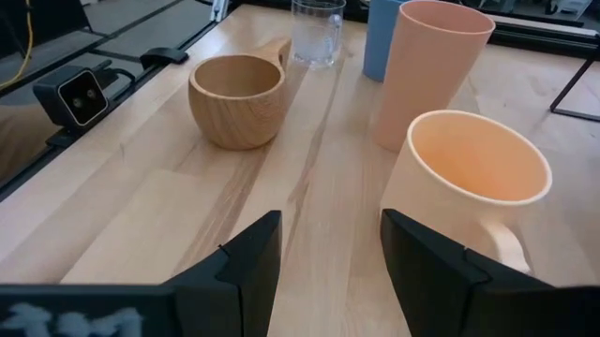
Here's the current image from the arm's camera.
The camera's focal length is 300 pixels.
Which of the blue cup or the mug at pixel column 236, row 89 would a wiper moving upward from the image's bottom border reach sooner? the mug
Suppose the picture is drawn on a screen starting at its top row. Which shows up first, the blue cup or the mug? the blue cup
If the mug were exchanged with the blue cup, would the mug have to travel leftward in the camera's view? no
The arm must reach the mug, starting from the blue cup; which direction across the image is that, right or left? left
